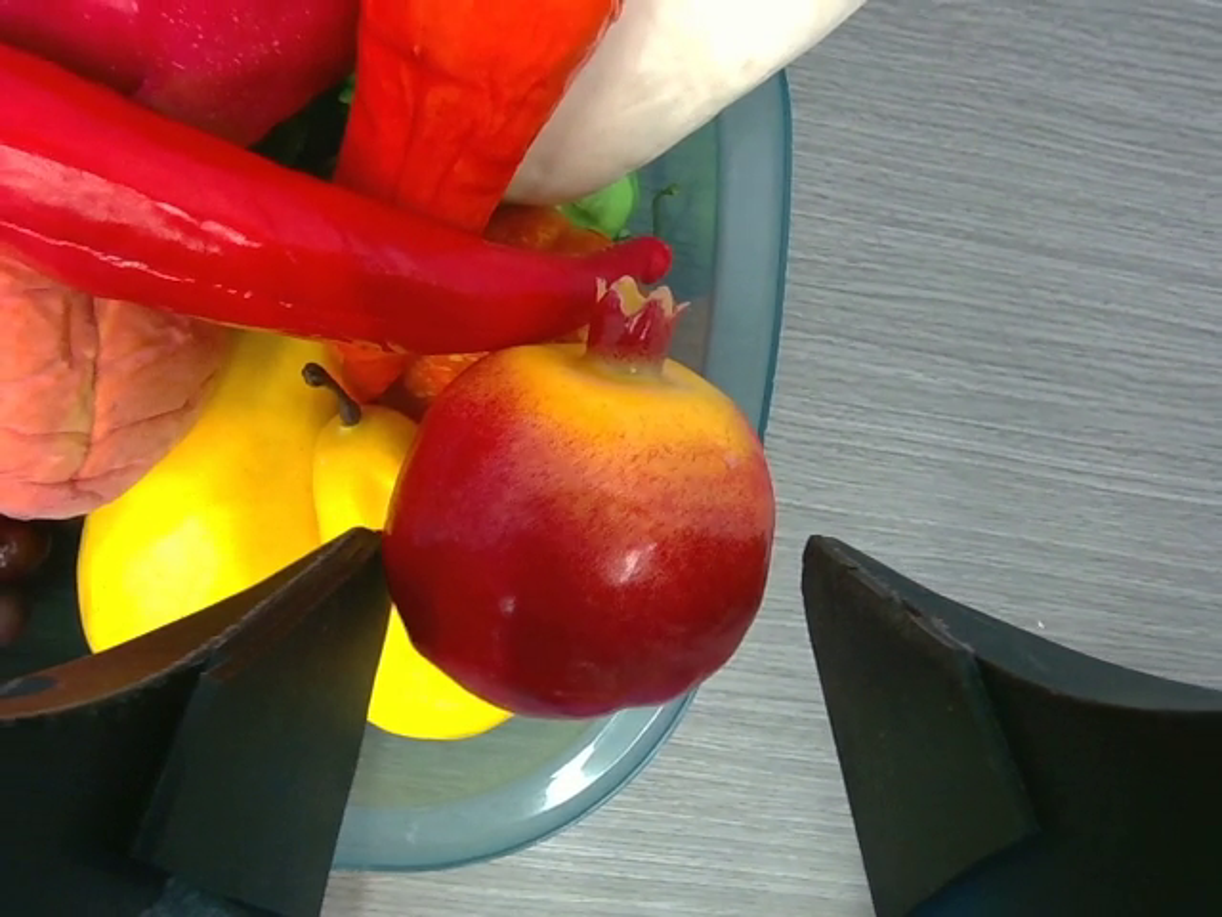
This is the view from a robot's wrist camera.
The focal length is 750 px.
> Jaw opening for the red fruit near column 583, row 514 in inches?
Just about 2.8 inches.
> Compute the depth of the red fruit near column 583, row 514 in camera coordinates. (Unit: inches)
Approximately 4.6 inches.
